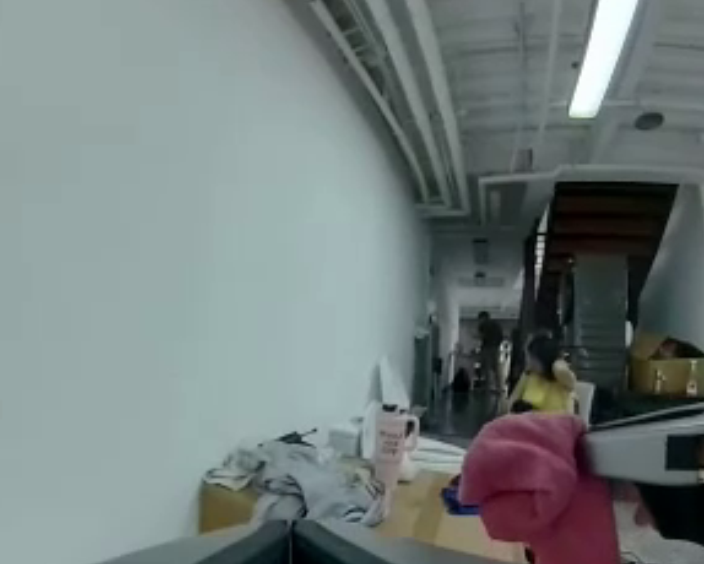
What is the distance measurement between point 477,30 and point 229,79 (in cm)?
169.9

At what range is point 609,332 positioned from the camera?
2.770m

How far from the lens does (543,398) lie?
7.370 ft

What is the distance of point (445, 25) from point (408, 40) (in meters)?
0.444

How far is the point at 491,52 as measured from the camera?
212.0 centimetres

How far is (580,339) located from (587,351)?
113mm

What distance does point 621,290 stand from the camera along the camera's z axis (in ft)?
9.336

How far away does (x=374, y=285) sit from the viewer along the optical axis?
2.140 meters

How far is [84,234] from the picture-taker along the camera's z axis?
21.75 inches

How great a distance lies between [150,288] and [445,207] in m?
3.192

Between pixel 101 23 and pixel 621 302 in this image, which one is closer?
pixel 101 23

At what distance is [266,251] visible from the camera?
111.1 centimetres

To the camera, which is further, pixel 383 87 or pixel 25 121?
pixel 383 87

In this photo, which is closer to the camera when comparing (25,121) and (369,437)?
(25,121)

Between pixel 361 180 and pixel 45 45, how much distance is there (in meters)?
1.627

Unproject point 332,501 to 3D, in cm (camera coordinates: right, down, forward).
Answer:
(-3.0, 45.5, 68.8)

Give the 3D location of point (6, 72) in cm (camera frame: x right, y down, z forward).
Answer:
(-51.3, -35.7, 40.4)

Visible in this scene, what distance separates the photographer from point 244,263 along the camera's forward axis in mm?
1004

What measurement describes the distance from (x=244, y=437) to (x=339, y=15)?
1881mm

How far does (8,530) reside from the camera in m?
0.340

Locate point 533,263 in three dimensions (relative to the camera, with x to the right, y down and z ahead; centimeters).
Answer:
(201.4, -23.9, 405.5)

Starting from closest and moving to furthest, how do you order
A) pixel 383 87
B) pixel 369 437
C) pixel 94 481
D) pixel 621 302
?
pixel 94 481
pixel 369 437
pixel 383 87
pixel 621 302

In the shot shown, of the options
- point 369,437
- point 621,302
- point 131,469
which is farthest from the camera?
point 621,302
